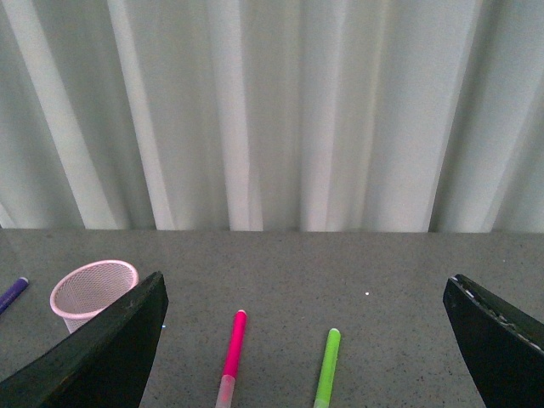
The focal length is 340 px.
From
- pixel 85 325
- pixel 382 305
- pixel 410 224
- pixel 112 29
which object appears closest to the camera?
pixel 85 325

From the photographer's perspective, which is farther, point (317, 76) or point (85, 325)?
point (317, 76)

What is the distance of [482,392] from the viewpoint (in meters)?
0.084

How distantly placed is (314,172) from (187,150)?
23.3cm

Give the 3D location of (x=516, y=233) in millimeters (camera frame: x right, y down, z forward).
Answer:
(459, 47, 629)

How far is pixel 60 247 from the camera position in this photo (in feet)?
2.030

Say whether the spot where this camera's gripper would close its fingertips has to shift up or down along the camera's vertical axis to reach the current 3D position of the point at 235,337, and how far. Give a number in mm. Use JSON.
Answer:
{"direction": "down", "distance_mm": 138}

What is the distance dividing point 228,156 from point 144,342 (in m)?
0.523

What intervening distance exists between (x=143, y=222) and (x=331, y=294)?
1.425ft

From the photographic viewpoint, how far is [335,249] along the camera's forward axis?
60.0 cm

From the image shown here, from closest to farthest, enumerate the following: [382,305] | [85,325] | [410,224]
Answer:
[85,325] → [382,305] → [410,224]

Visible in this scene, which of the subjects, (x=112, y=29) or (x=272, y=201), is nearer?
(x=112, y=29)

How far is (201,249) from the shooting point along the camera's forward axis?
608 millimetres

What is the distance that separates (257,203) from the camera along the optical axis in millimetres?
636

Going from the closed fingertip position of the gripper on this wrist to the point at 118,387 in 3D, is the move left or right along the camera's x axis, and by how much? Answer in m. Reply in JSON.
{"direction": "left", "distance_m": 0.043}

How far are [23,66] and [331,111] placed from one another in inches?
20.01

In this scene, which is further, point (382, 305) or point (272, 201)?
point (272, 201)

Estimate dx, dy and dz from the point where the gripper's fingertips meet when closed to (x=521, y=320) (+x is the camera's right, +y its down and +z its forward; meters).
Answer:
(0.049, 0.003, -0.024)

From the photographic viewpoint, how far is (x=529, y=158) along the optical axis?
0.590 meters

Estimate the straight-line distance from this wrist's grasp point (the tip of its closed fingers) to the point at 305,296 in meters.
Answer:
0.416

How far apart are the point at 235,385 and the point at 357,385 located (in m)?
0.136

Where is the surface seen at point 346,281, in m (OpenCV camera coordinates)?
(0.115, 0.114, 0.525)

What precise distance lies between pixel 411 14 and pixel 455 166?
274mm

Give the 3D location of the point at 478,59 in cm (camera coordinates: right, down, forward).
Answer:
(32.2, -23.1, 52.0)

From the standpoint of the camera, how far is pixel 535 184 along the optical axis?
61.0 centimetres

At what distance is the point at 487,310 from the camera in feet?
0.264

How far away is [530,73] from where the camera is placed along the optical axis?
1.585 feet
